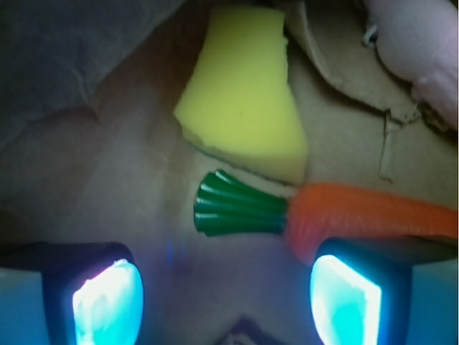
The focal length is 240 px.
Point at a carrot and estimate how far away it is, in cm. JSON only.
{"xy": [325, 210], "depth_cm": 7.1}
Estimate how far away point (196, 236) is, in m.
0.095
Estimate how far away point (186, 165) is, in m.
0.099
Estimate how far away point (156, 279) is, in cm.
9.3
